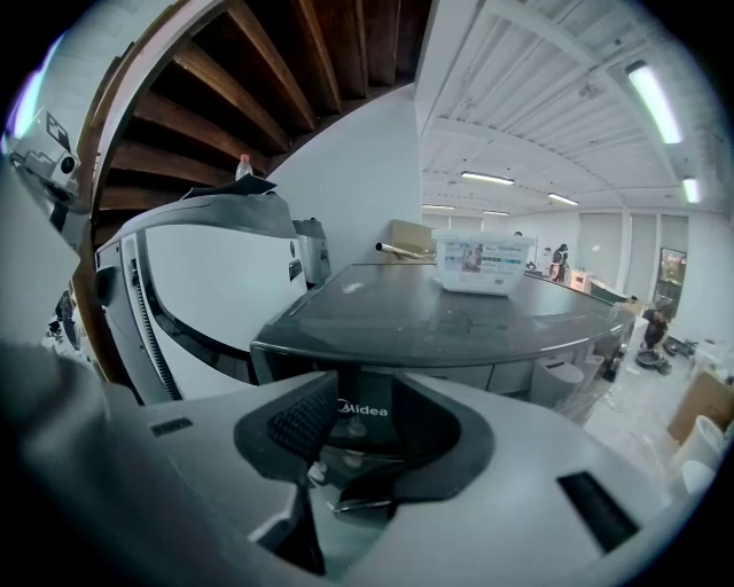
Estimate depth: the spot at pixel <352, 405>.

roughly 0.13 m

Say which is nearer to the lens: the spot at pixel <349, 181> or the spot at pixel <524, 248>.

the spot at pixel <524, 248>

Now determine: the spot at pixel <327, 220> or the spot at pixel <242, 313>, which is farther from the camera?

the spot at pixel <327, 220>

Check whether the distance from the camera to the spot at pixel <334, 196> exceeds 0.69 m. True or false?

true

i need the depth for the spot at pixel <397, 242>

roughly 1.34 m

